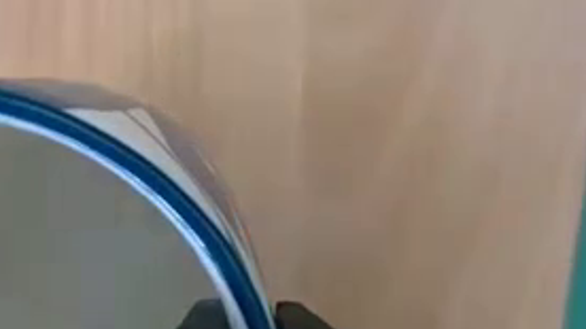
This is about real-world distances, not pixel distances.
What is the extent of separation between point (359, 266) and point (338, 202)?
19mm

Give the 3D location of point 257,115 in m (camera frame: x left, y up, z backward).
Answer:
(0.010, 0.012, -0.180)

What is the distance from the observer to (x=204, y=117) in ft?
0.590

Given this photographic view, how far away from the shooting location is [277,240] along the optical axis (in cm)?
18.7

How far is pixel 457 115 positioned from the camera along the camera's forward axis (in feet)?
0.594

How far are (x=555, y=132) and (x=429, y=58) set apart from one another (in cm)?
3.6

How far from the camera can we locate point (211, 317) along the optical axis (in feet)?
0.313

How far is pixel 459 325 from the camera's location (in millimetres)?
191

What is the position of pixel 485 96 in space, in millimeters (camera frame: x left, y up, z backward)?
(-46, 16, -180)

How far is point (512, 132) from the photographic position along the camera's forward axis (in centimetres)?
18.2

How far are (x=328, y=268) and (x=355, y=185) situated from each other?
0.024 m

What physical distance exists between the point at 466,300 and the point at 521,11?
0.074 metres

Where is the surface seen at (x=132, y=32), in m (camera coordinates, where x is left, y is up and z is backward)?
(0.042, 0.034, -0.177)

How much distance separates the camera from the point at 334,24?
17.6 cm

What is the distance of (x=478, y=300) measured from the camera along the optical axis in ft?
0.624

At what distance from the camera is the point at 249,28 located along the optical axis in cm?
17.6

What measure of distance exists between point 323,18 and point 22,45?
0.260 feet
